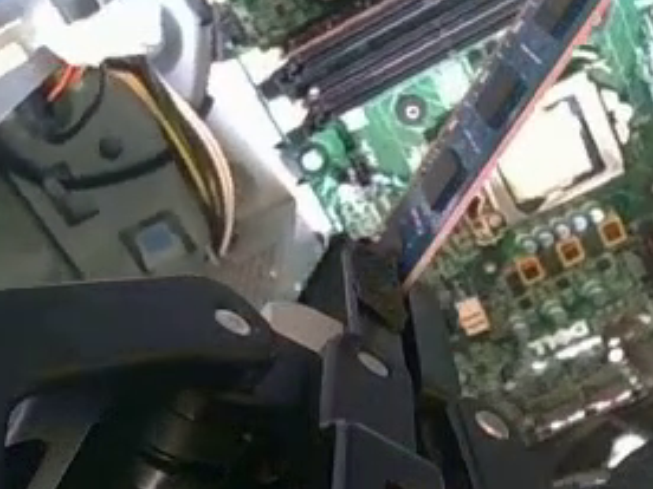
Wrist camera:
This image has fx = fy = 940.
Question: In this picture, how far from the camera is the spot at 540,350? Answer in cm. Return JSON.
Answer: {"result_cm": 41.3}

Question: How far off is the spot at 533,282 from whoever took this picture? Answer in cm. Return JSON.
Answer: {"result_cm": 39.2}

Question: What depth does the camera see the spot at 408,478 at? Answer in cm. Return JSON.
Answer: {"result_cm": 9.2}

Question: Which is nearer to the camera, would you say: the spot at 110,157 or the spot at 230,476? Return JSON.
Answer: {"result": "spot at 230,476"}

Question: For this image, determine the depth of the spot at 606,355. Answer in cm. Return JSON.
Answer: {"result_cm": 41.3}

